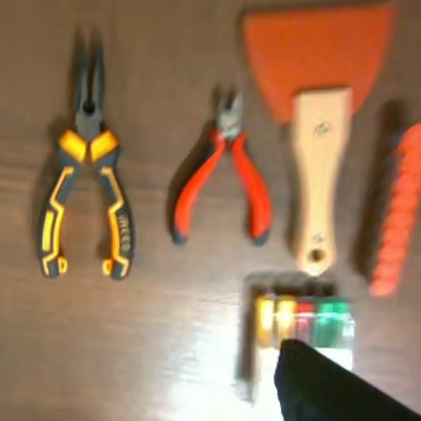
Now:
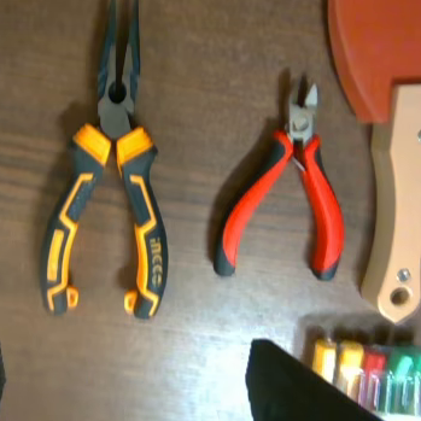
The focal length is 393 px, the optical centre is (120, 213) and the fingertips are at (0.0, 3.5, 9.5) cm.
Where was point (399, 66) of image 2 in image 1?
[301, 78]
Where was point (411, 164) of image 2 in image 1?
[315, 152]
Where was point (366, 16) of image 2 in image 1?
[272, 42]
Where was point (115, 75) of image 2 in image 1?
[87, 94]
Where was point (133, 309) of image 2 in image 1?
[110, 272]
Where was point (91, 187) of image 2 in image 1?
[72, 178]
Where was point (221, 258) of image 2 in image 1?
[176, 231]
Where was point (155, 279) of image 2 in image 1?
[124, 247]
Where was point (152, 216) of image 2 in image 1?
[120, 198]
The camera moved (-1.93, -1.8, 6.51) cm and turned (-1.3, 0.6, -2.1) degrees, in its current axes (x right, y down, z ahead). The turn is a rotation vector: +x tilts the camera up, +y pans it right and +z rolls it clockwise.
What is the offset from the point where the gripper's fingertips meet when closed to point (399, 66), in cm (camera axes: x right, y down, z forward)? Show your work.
Match in image 1: (301, 78)
Lens distortion: small
Corrected for the turn = (301, 78) rotated by (1.3, -0.6, 2.1) degrees = (302, 75)
Parallax in x = 302 - 399 = -97 px
Pixels from centre = 302 - 120 = 182 px
Depth = (focal length * move right - pixels from centre * move ahead) / parallax = (393 * (-1.93) - 182 * 6.51) / (-97) = (-758.49 - 1184.82) / (-97) = -1943.31 / (-97) = 20.0 cm
Right of the camera ≈ 14.4 cm
Down from the camera ≈ -7.6 cm
From the fingertips = (right, down, depth) - fingertips = (14.4, -7.6, 20.0) - (0.0, 3.5, 9.5) = (14.4, -11.1, 10.5) cm
Between the fingers? no
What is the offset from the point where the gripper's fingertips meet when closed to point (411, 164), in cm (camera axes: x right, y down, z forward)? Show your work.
Match in image 1: (315, 152)
Lens distortion: small
Corrected for the turn = (315, 152) rotated by (1.3, -0.6, 2.1) degrees = (313, 150)
Parallax in x = 313 - 411 = -98 px
Pixels from centre = 313 - 120 = 193 px
Depth = (focal length * move right - pixels from centre * move ahead) / parallax = (393 * (-1.93) - 193 * 6.51) / (-98) = (-758.49 - 1256.43) / (-98) = -2014.92 / (-98) = 20.6 cm
Right of the camera ≈ 15.5 cm
Down from the camera ≈ -2.6 cm
From the fingertips = (right, down, depth) - fingertips = (15.5, -2.6, 20.6) - (0.0, 3.5, 9.5) = (15.5, -6.1, 11.1) cm
Between the fingers? no
